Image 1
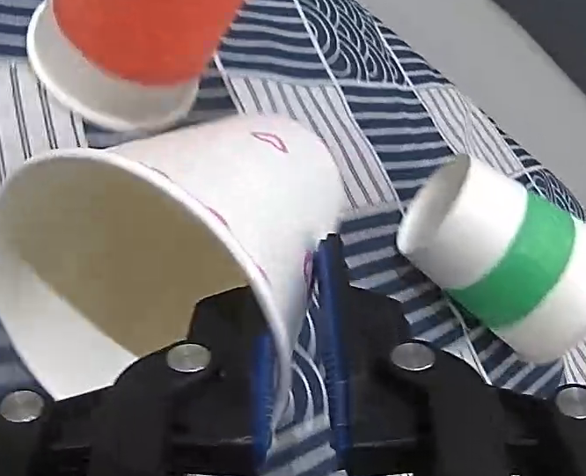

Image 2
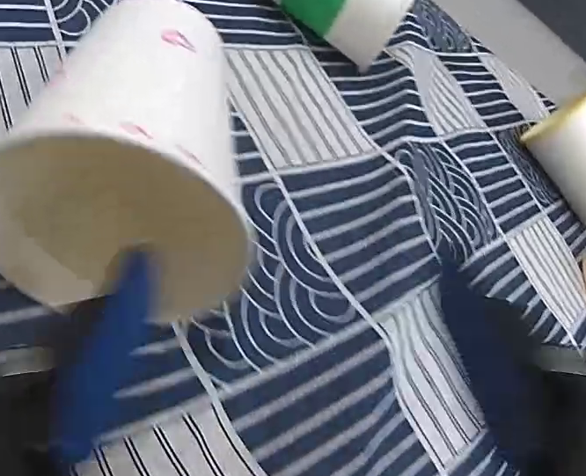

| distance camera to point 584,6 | 604 millimeters. |
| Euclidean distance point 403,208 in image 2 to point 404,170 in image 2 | 27 millimeters. |
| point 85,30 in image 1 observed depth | 157 millimeters. |
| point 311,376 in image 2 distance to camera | 191 millimeters. |
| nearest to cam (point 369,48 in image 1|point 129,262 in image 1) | Point 129,262 in image 1. |
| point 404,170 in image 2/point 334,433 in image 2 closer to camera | Point 334,433 in image 2. |
